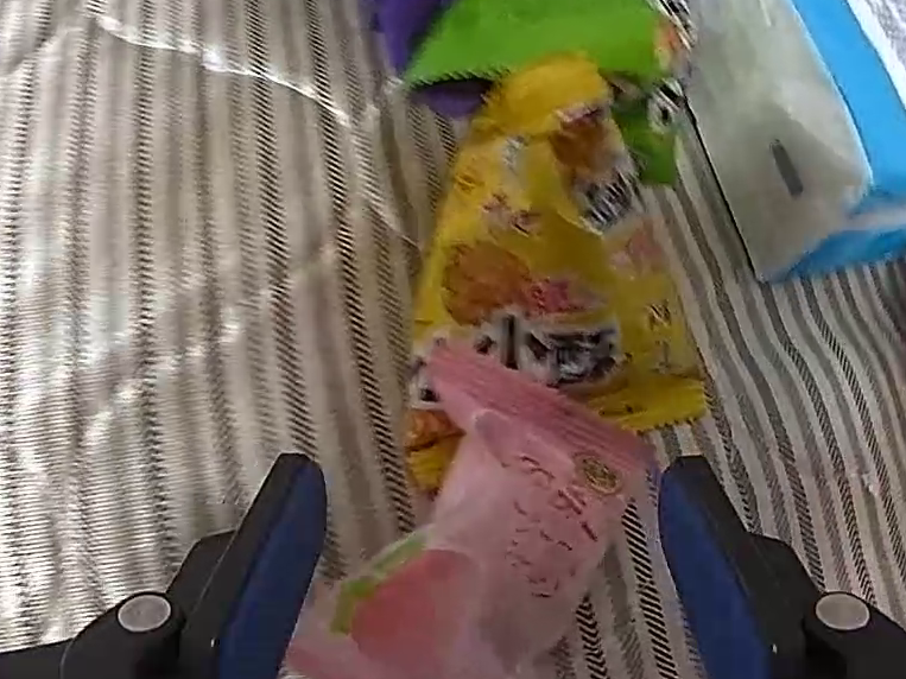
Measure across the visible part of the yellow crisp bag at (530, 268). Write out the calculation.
Actual span ≈ 5.0 cm
Endpoints: (414, 291), (658, 243)
Span in the image = √((658 - 414)² + (291 - 243)²) = 249 px
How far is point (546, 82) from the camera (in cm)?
12.8
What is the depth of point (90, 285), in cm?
14.5
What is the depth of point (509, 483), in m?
0.12
